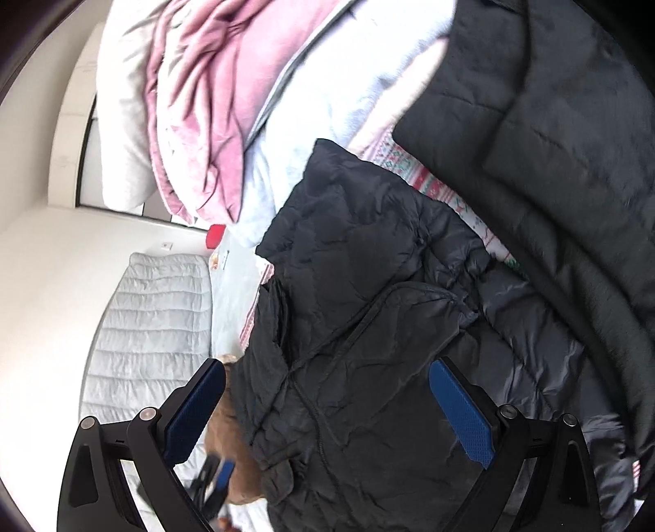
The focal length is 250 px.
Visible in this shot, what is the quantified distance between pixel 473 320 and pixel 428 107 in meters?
0.193

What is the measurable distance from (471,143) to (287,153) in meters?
0.282

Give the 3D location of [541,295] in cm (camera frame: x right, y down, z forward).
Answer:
(13.6, 0.6, 11.8)

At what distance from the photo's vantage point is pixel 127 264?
150.6 centimetres

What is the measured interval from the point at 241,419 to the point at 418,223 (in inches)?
22.05

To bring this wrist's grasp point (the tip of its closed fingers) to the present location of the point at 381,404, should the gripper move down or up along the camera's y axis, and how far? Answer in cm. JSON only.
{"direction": "down", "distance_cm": 7.6}

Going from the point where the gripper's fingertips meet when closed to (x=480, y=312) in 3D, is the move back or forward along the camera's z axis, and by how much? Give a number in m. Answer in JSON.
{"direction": "forward", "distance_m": 0.035}

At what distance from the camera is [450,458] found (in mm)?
141

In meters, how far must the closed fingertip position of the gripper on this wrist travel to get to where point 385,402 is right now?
0.124

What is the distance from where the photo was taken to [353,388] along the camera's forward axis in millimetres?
253

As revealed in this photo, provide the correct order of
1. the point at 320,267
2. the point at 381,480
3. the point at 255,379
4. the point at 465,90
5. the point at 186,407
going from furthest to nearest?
the point at 255,379 → the point at 320,267 → the point at 381,480 → the point at 465,90 → the point at 186,407

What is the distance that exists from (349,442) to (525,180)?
29.1 cm

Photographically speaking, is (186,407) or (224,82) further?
(224,82)

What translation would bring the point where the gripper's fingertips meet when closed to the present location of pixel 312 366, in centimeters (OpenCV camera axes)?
(-2.3, 7.5, 21.1)

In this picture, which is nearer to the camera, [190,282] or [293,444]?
[293,444]

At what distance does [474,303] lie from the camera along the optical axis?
17.3 centimetres

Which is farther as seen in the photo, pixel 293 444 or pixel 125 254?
pixel 125 254

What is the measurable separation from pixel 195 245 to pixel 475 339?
2356 millimetres

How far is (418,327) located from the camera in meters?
0.199

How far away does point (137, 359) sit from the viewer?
924mm

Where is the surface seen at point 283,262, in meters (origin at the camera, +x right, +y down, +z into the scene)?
(-0.088, -0.047, 0.500)

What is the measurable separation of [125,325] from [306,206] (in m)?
1.303

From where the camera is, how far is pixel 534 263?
111 mm

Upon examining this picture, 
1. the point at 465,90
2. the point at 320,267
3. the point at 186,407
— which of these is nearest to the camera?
the point at 186,407

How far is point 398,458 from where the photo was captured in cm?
18.2

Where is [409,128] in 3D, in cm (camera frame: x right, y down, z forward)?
(7.9, -15.3, 20.1)

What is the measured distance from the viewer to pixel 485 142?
13.3 centimetres
